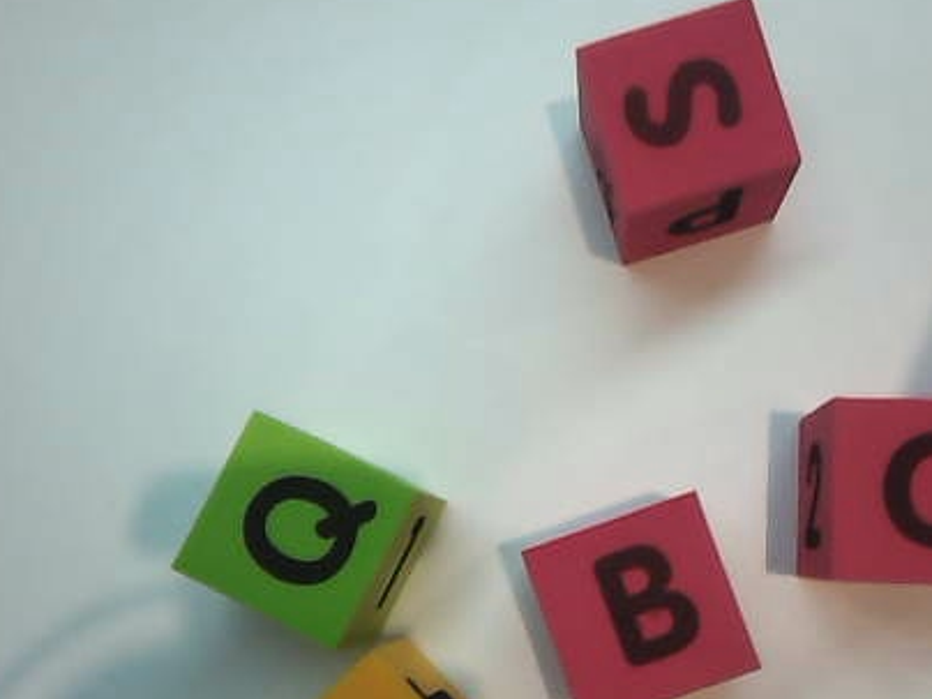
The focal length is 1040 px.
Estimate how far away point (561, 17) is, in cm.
34.3
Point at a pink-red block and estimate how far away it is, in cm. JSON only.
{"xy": [684, 116], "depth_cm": 28.6}
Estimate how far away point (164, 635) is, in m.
0.335
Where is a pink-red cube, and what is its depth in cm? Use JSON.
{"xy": [914, 485], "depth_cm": 27.4}
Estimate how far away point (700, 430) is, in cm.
32.9
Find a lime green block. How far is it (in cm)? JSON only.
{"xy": [307, 534], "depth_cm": 28.4}
